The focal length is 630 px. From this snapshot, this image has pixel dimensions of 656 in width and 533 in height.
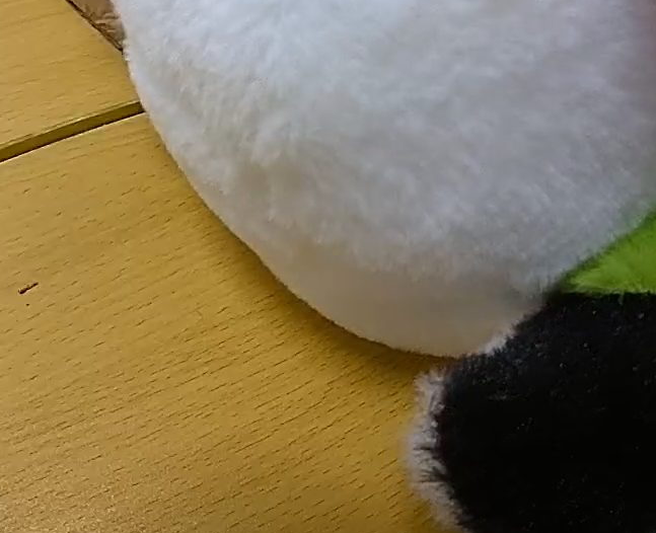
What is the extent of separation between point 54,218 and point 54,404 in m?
0.053

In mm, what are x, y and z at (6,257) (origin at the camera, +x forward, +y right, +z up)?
(141, -80, 3)

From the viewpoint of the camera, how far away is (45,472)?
0.371 feet

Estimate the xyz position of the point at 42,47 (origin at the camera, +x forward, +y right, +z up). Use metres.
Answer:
(0.193, -0.097, 0.079)

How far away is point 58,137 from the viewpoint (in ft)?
0.559

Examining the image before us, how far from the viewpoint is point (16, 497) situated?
0.109 metres

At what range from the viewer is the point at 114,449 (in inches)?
4.71

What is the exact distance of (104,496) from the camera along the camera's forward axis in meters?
0.113

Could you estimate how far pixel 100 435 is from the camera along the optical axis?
12.1 cm

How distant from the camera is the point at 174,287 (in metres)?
0.146

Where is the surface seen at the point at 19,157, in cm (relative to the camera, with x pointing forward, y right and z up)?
(16.1, -8.7, 3.3)

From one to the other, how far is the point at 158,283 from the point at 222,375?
29 millimetres

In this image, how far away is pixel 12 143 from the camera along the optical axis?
0.164 m

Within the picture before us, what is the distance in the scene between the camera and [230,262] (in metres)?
0.154
